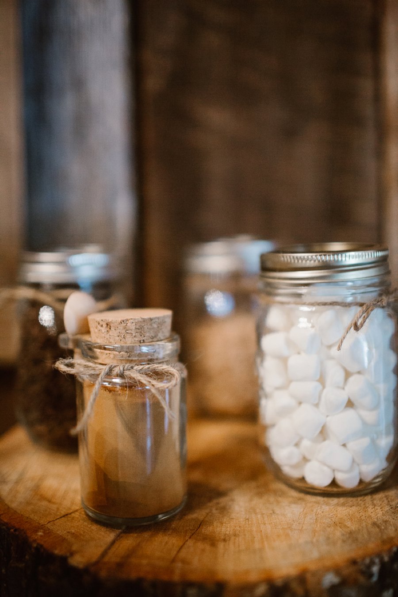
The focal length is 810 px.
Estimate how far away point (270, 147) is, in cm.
64.3
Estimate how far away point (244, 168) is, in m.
0.651
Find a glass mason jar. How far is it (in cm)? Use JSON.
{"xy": [44, 331], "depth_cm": 51.5}
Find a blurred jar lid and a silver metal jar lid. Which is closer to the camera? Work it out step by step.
Blurred jar lid: at (68, 266), depth ≈ 51.9 cm
Silver metal jar lid: at (324, 262), depth ≈ 44.7 cm
Depths: 44.7 < 51.9
Answer: silver metal jar lid
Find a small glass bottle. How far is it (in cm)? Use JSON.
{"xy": [132, 422], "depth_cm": 42.8}
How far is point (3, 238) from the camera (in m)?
0.644
